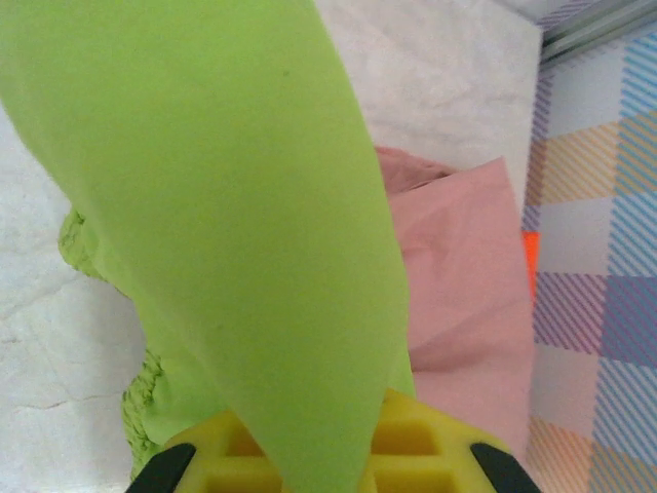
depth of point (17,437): 28 cm
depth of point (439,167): 41 cm
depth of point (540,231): 51 cm
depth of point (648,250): 40 cm
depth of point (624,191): 43 cm
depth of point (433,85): 43 cm
